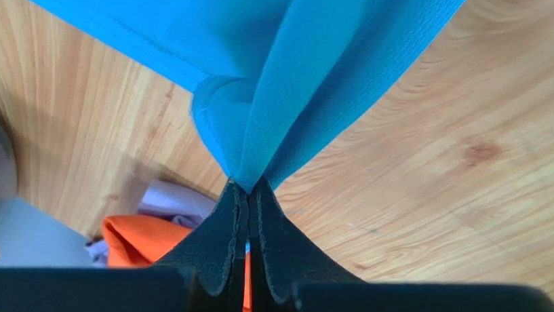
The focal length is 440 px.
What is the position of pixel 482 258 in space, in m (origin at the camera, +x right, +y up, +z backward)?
(0.113, -0.056, -0.252)

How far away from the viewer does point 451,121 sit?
19.2 cm

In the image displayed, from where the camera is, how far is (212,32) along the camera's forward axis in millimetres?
195

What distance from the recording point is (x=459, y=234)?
9.62 inches

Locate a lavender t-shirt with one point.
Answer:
(171, 200)

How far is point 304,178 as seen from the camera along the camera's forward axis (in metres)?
0.253

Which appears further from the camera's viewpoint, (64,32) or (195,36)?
(64,32)

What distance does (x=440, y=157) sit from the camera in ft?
0.685

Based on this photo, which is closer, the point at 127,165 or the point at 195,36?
the point at 195,36

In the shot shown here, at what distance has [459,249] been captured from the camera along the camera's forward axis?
0.834 ft

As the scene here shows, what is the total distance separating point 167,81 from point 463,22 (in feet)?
0.478

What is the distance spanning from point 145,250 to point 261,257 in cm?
22.0

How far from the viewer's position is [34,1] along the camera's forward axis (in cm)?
21.6

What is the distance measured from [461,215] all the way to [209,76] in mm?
147

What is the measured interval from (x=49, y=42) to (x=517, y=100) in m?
0.236

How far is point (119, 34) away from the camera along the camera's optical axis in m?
0.215

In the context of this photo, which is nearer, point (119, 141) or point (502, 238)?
point (502, 238)

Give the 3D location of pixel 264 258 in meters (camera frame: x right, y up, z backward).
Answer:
(-0.002, -0.018, -0.079)
